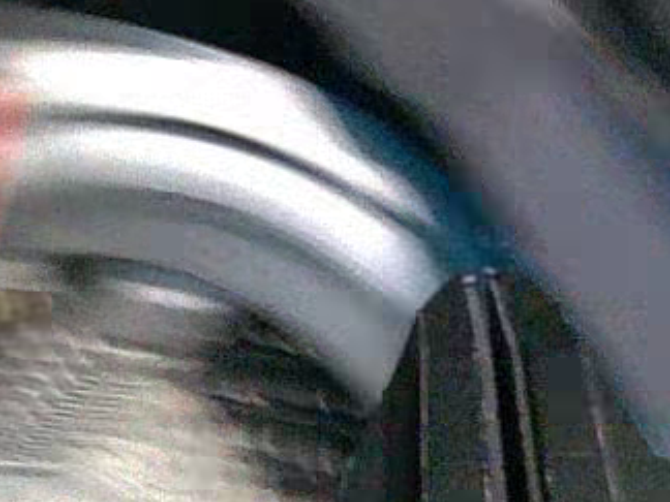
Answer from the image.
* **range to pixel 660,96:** 0.275 metres
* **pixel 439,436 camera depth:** 0.079 metres
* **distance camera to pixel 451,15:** 0.308 metres
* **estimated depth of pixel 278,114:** 0.352 metres
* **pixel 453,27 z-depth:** 0.310 metres
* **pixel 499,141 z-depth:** 0.323 metres
